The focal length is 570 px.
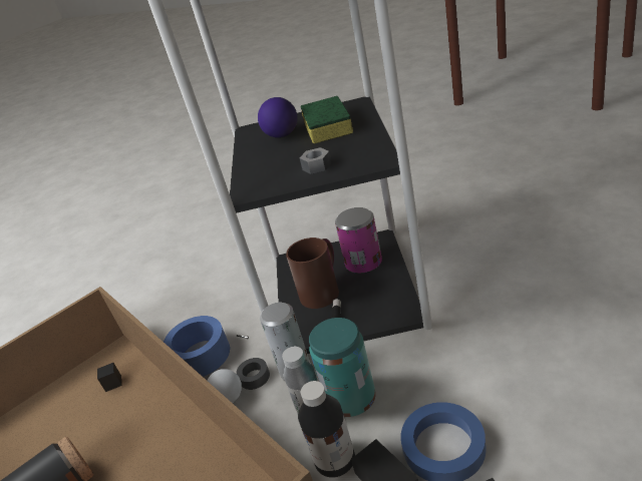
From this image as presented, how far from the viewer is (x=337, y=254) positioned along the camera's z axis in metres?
1.168

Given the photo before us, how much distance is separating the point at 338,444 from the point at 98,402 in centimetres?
47.0

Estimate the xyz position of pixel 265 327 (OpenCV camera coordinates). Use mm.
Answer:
(-84, 131, 855)

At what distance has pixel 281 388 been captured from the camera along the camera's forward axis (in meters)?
0.916

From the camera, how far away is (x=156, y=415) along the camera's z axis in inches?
36.27

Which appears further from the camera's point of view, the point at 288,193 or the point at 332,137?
the point at 332,137

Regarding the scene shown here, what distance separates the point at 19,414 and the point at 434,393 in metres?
0.715

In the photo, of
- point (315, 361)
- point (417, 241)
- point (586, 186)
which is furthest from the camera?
point (586, 186)

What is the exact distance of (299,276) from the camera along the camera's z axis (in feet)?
3.297

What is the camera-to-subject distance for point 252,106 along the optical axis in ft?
6.742

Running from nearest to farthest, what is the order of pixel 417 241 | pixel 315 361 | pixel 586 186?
pixel 315 361
pixel 417 241
pixel 586 186

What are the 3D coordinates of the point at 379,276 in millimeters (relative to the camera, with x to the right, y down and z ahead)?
(112, 68, 1080)

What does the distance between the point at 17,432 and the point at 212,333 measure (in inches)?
14.09

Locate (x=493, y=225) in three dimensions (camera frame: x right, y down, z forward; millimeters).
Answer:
(350, -30, 1154)

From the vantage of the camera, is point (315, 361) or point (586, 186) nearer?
point (315, 361)

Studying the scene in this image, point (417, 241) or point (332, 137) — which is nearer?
point (417, 241)

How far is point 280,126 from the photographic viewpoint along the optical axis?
0.926m

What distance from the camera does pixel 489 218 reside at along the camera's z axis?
1.177 m

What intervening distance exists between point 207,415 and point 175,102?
167.5cm

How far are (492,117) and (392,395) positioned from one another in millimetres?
979

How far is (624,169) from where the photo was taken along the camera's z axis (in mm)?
1219

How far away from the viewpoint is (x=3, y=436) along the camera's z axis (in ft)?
3.136

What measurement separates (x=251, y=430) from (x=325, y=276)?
353mm
